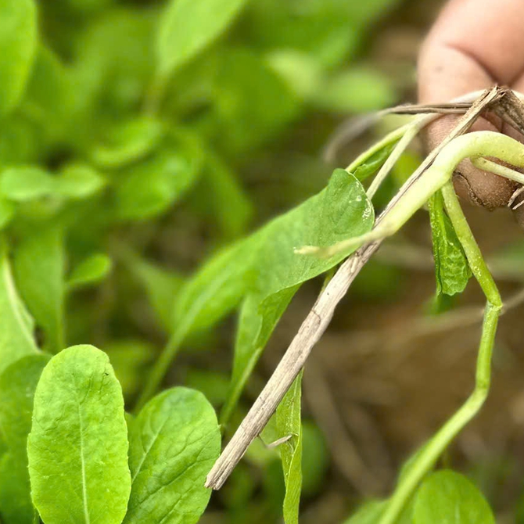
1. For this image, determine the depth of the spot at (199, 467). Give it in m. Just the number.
0.397
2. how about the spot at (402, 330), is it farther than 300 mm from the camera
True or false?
true
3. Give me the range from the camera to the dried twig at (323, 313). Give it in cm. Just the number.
38.8
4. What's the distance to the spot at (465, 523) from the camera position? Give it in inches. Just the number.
16.2
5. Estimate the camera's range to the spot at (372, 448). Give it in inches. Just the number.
21.5
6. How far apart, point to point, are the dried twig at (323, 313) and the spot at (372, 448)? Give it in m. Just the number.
0.168
